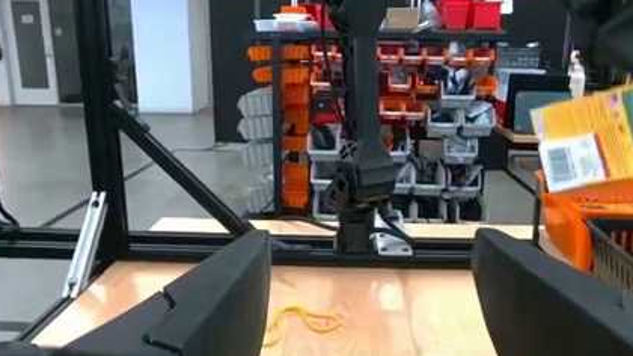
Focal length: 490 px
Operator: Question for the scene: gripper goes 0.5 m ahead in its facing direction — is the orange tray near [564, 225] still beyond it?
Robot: Nope
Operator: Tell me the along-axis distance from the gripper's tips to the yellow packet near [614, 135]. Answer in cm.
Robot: 25.6 cm
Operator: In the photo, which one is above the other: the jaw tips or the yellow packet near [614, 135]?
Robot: The yellow packet near [614, 135]
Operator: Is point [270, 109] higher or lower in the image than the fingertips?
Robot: Higher
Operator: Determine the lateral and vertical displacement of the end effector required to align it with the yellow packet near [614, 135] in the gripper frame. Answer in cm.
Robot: 20.6 cm right; 5.0 cm down
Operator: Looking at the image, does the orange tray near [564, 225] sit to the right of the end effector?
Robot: Yep
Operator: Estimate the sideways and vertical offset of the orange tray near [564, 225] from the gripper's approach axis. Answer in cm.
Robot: 18.2 cm right; 12.6 cm down
